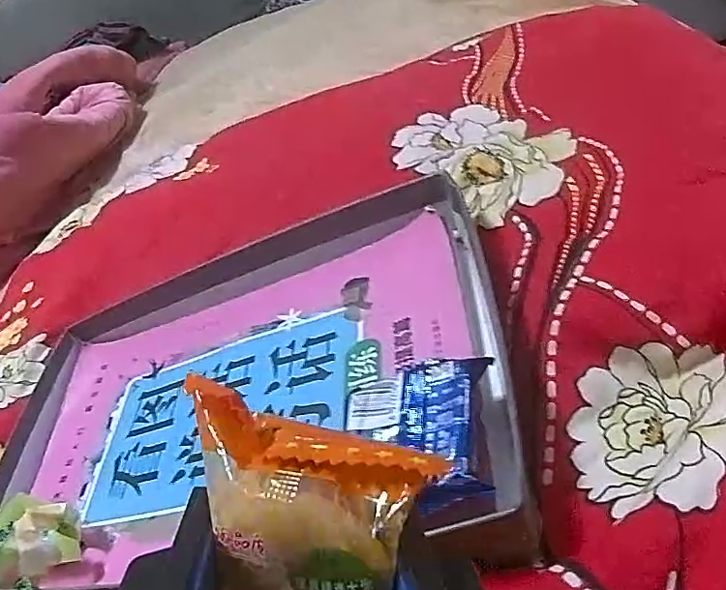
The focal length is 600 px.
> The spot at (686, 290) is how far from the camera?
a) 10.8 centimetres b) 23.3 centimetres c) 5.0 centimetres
b) 23.3 centimetres
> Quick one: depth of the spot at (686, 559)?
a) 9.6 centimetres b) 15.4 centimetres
b) 15.4 centimetres
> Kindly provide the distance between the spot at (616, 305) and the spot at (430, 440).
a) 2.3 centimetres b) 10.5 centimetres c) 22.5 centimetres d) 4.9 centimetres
b) 10.5 centimetres
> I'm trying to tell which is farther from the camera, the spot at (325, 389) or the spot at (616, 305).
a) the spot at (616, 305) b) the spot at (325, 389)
b) the spot at (325, 389)
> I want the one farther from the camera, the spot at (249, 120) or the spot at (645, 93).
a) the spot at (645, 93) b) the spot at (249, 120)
b) the spot at (249, 120)
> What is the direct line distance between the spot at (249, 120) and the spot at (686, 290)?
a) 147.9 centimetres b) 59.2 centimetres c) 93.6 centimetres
b) 59.2 centimetres
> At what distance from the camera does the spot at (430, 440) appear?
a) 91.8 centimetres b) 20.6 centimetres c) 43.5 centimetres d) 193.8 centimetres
b) 20.6 centimetres
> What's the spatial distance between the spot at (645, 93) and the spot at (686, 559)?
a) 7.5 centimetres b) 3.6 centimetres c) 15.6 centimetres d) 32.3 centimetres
d) 32.3 centimetres
